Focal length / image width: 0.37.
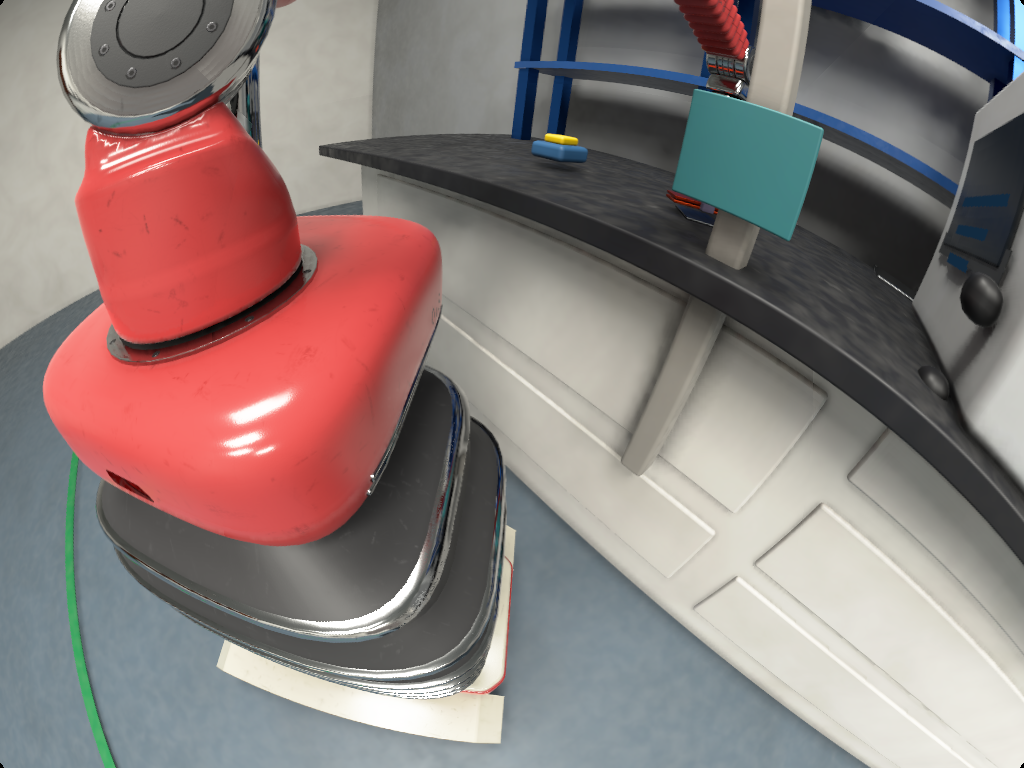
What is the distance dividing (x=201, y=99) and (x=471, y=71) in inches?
99.44

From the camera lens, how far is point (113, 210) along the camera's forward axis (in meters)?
0.099

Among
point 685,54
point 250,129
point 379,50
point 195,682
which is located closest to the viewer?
point 250,129

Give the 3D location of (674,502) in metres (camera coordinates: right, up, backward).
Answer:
(0.319, -0.233, -0.684)

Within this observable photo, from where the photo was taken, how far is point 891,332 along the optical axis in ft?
1.207

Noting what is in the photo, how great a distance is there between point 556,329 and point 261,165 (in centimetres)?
64.6

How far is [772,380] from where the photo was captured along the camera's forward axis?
455 millimetres

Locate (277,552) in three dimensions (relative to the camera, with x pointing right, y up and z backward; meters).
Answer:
(-0.164, -0.118, -0.216)

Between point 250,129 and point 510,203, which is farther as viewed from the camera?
point 510,203

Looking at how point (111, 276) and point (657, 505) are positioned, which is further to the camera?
point (657, 505)

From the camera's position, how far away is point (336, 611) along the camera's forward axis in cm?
21.6

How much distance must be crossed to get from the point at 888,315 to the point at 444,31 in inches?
114.64

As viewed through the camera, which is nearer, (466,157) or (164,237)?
(164,237)

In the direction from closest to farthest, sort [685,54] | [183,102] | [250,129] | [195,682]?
1. [183,102]
2. [250,129]
3. [195,682]
4. [685,54]

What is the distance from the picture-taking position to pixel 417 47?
2068 millimetres

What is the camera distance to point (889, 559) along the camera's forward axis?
347mm

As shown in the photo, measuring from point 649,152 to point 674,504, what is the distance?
4.701ft

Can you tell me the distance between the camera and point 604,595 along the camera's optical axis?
0.862 m

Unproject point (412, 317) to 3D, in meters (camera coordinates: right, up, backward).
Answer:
(-0.068, 0.046, -0.256)

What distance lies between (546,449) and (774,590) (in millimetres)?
630

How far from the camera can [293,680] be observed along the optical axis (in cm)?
49.3

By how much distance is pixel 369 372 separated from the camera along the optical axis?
0.636ft

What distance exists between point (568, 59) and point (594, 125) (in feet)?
1.146
